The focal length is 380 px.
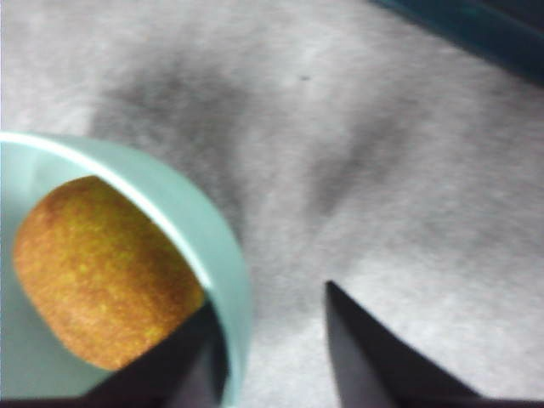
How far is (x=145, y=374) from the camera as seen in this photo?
0.239 ft

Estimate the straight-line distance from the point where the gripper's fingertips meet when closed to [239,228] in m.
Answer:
0.038

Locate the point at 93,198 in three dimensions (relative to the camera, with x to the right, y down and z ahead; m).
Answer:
(-0.060, -0.001, 0.125)

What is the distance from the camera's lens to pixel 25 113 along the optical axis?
163 millimetres

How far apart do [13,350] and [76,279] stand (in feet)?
0.212

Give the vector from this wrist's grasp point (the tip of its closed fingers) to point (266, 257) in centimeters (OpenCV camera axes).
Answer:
(-0.6, -0.8, 2.8)

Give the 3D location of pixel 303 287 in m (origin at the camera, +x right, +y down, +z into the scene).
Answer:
(0.010, 0.033, 0.151)

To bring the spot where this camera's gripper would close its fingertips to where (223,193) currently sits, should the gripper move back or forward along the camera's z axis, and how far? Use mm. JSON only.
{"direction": "forward", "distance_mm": 25}

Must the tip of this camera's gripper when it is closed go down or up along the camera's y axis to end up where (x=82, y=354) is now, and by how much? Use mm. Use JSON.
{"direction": "down", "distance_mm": 23}

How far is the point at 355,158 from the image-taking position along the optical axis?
0.130 m

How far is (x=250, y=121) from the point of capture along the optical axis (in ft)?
0.447

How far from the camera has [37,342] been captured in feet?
0.523

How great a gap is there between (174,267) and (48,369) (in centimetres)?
8.1

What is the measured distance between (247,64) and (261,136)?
25 mm

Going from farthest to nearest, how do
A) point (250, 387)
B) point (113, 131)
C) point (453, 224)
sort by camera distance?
point (250, 387) → point (113, 131) → point (453, 224)

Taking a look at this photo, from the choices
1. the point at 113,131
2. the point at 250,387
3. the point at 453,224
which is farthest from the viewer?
the point at 250,387

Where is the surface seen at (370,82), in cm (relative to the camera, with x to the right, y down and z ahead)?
(2.9, -3.8, 12.1)

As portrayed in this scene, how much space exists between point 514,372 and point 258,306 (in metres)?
0.097

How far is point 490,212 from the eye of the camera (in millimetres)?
123

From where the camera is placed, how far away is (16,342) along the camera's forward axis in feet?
0.508

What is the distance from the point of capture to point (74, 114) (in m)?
0.157

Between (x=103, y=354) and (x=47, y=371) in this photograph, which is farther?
(x=47, y=371)

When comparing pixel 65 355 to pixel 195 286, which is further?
pixel 65 355

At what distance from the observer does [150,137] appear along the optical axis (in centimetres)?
15.0

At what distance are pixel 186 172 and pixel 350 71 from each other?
7.2 centimetres

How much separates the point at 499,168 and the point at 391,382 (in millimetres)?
80
